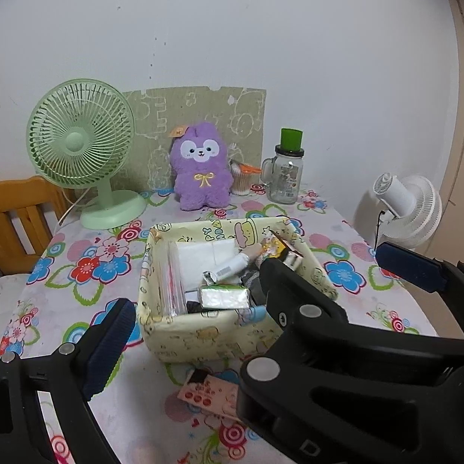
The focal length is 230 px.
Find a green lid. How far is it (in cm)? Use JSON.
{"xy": [291, 137], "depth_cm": 48.3}
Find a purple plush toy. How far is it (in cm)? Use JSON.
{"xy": [199, 154], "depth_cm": 51.2}
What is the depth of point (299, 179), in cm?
54.0
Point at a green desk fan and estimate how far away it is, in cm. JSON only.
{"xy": [80, 129], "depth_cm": 31.1}
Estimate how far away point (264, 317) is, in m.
0.20
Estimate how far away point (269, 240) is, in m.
0.32
